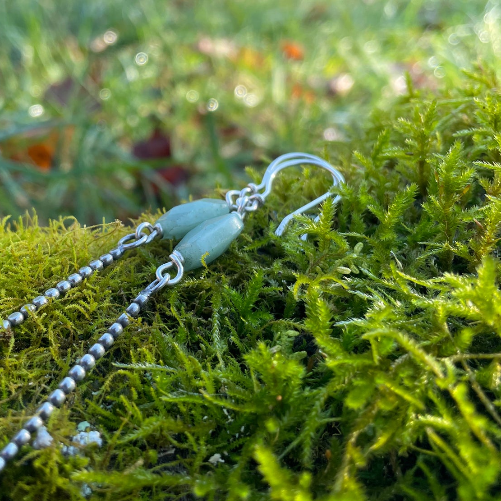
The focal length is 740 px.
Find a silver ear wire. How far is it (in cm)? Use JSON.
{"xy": [299, 162], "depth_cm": 11.0}
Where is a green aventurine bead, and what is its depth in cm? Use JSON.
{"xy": [191, 216], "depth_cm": 9.8}
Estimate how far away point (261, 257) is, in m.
0.10
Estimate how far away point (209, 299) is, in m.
0.09
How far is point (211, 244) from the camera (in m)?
0.09
